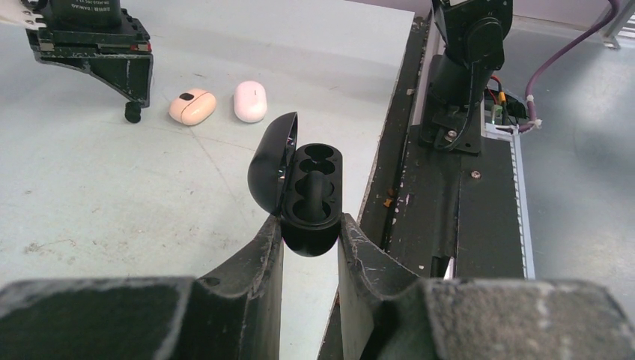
> Taking 7 in as the threshold, is the spot at column 605, row 184 beyond it from the camera?
yes
> The spot at column 555, row 168 from the spot at column 605, row 184, distance, in inches? Number only.
2.0
> Let me know the depth of the spot at column 612, row 228. Give it in inches. Number only.
12.3
> So how far away from us is the spot at column 22, row 252 in this picture, in inches? Number only.
11.0
> The spot at column 555, row 168 — depth, in inches? Number only.
14.2
> Judging by depth only, is the spot at column 609, row 345 nearer to the viewer than the spot at column 496, row 155?
yes
> Find the real distance, not the image one, between the spot at column 22, row 252 and the spot at column 609, row 345. Give it in inches. Number only.
15.1
> Can you tell how far the spot at column 547, row 52 is from the camera, in inches? Number only.
20.7
